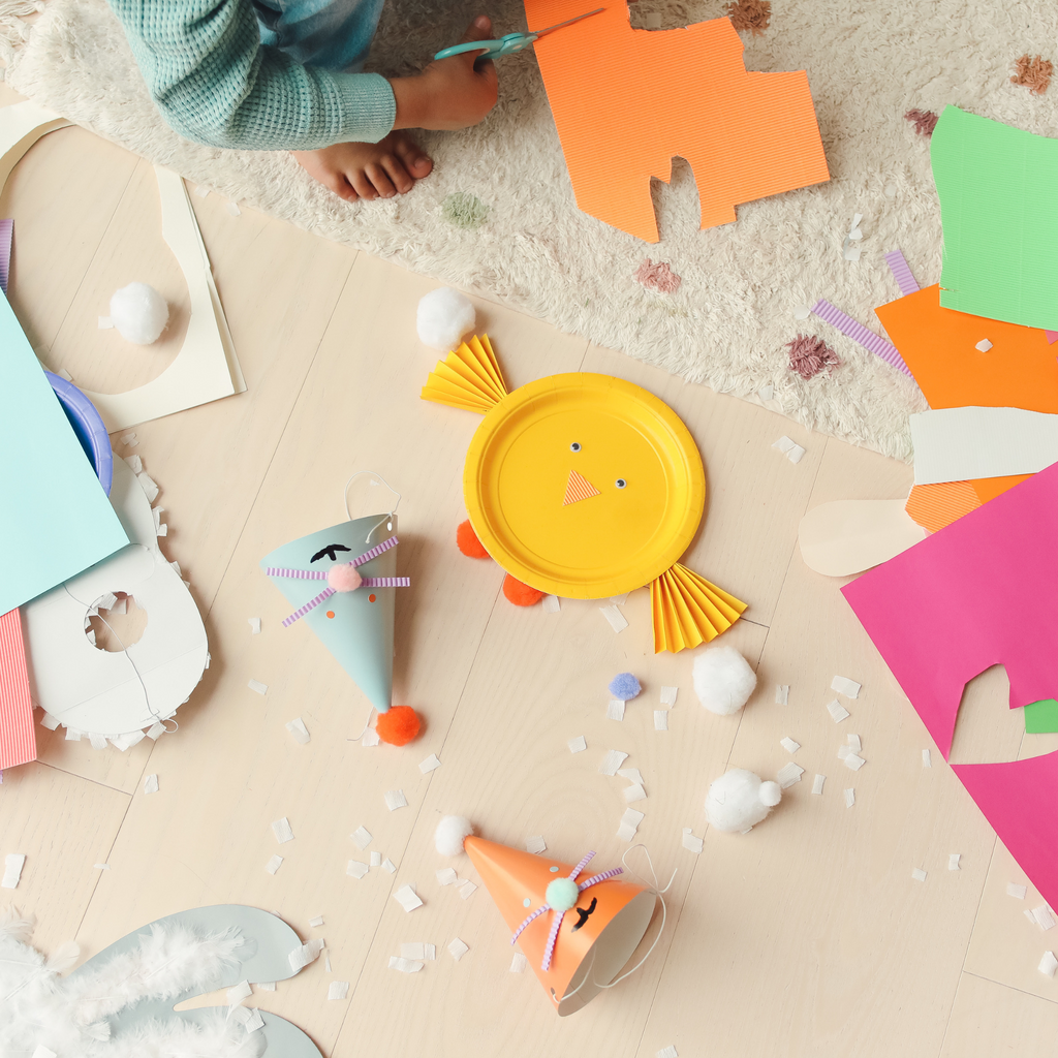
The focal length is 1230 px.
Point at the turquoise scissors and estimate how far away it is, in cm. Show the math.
Pixel: (508, 41)
Opposite edges: (436, 58), (603, 9)
Size in pixels = sqrt((603 - 436)^2 + (58 - 9)^2) = 174 px
Actual size: about 12.9 cm
Depth = focal length * actual size / size in pixels = 1230 * 12.9 / 174 = 91.2 cm
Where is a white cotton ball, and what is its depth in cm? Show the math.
Pixel: (722, 679)
Opposite edges: (713, 647), (733, 712)
Size in pixels = sqrt((733 - 713)^2 + (712 - 647)^2) = 68 px
Actual size: about 4.9 cm
Depth = focal length * actual size / size in pixels = 1230 * 4.9 / 68 = 88.6 cm
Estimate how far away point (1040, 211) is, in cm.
93.7
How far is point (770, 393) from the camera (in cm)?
92.4
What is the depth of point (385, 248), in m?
0.93
